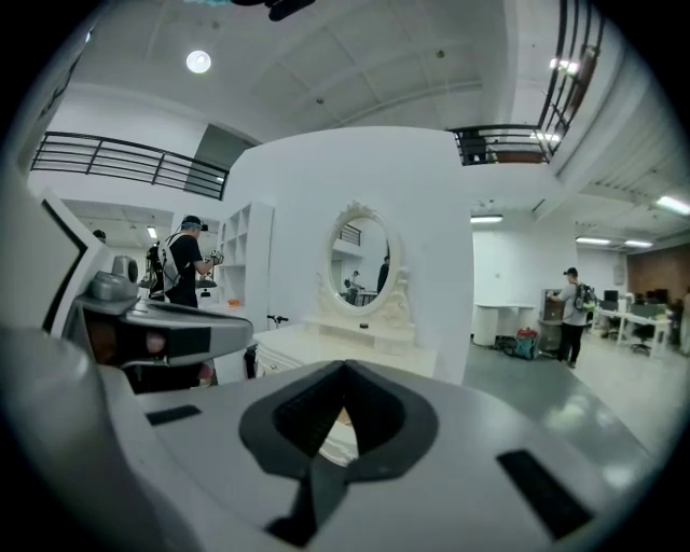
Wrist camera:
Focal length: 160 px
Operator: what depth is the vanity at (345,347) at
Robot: Depth: 84.0 centimetres.
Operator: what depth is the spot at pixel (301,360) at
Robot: Depth: 67.4 centimetres.
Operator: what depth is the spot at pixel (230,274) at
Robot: Depth: 167.4 centimetres.
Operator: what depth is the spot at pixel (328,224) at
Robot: Depth: 111.1 centimetres.
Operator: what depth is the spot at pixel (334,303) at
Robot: Depth: 104.3 centimetres.
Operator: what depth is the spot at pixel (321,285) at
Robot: Depth: 110.3 centimetres.
